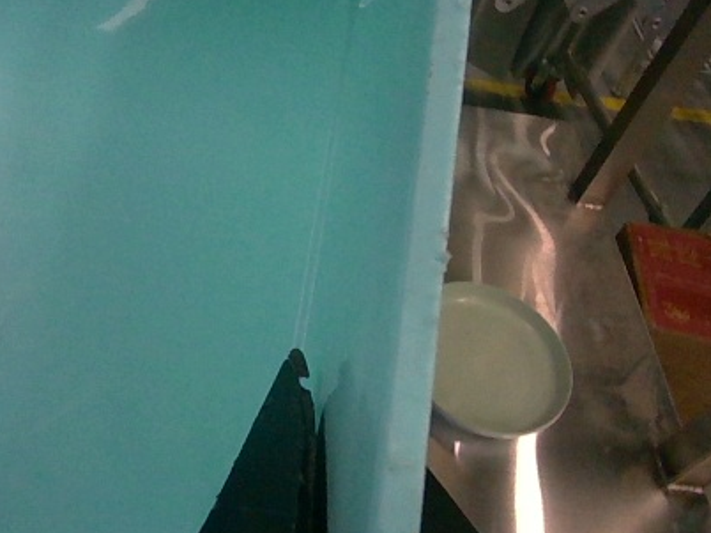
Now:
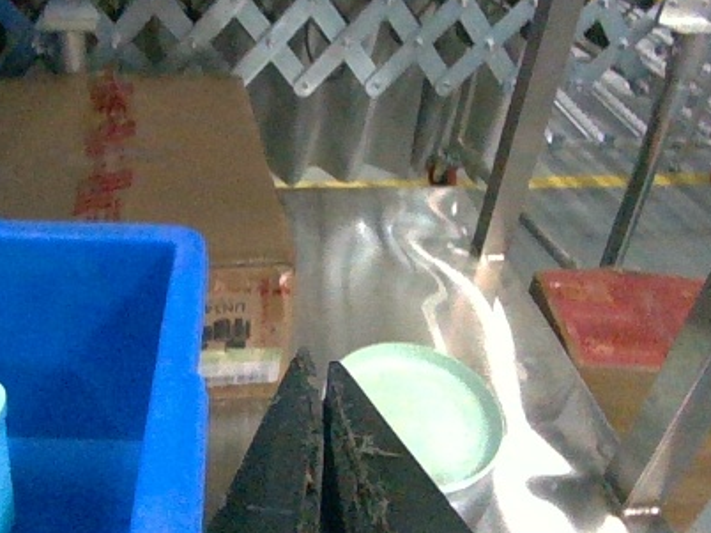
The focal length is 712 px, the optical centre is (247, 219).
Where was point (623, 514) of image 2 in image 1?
[666, 488]
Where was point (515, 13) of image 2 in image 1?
out of view
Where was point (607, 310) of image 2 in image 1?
[692, 276]
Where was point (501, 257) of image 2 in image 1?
[599, 208]
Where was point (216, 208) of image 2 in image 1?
hidden
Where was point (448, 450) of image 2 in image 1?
[511, 397]
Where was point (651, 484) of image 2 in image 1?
[705, 469]
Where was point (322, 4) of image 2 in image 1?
out of view
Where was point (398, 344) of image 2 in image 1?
[481, 284]
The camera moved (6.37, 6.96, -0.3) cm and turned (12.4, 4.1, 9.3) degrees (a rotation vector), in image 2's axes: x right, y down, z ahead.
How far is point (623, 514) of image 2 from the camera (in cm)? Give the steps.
Match in image 1: (666, 488)
Lens distortion: small
Without the rotation = (666, 488) rotated by (-12.4, -4.1, -9.3) degrees = (690, 590)
Disparity in y = 590 - 514 = 76 px
Pixels from centre = 590 - 219 = 371 px
Depth = (focal length × move down - pixels from centre × move ahead) / disparity = (712 × 6.96 - 371 × (-0.3)) / 76 = (4955.52 - (-111.3)) / 76 = 5066.82 / 76 = 66.7 cm
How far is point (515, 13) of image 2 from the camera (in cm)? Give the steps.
Match in image 1: out of view, so can't triangulate
Estimated depth ≈ 103.1 cm
